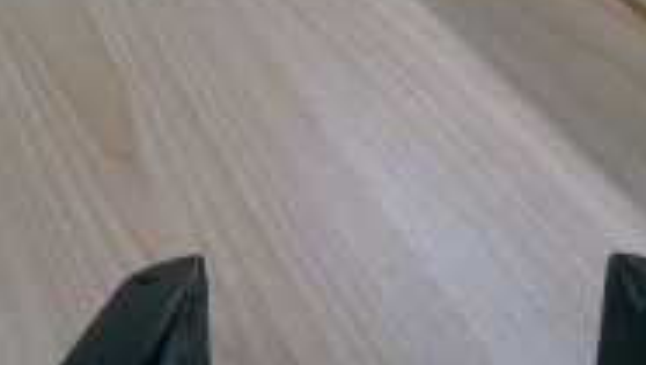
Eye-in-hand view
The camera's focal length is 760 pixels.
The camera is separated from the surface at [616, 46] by 6.9 in.
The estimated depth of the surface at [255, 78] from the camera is 6.8 in.
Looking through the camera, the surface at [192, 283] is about 3.5 in away.
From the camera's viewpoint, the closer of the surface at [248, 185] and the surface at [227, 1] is the surface at [248, 185].
